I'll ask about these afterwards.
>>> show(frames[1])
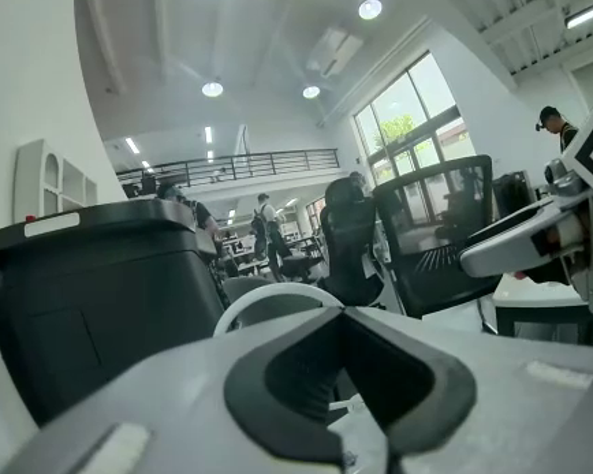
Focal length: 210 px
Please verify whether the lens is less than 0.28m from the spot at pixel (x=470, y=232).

No.

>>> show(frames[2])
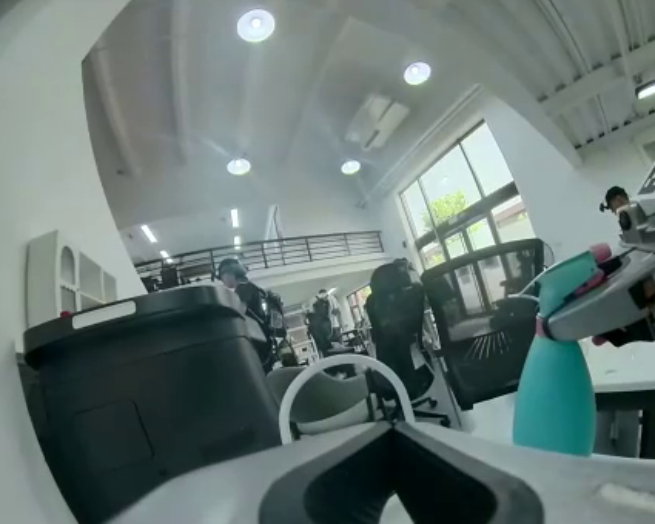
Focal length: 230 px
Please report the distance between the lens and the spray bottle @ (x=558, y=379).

0.10m.

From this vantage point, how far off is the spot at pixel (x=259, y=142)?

5.90m.

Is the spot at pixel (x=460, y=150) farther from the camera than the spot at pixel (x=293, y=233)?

No.

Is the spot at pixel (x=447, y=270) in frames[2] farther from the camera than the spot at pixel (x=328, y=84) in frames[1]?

No.

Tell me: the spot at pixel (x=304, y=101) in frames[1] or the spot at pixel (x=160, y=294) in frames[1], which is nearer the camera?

The spot at pixel (x=160, y=294) in frames[1].

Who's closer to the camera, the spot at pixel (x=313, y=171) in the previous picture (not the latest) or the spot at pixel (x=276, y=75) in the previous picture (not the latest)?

The spot at pixel (x=276, y=75) in the previous picture (not the latest).

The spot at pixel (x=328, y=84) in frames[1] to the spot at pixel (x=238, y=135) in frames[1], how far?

3.39m.

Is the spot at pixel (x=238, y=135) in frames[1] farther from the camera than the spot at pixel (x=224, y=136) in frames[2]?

Yes.

